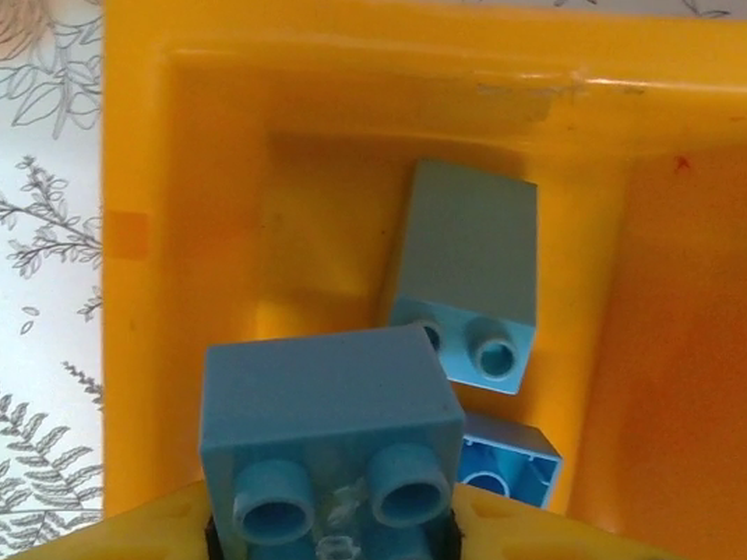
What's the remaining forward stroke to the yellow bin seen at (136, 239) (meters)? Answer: 0.007 m in the pointing direction.
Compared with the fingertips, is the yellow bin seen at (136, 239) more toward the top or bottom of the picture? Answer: The yellow bin seen at (136, 239) is nearer the top of the picture than the fingertips.
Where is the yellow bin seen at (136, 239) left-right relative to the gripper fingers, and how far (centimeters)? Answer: 2.9 cm left or so.
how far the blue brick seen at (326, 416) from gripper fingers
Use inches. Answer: 1.4 in away.
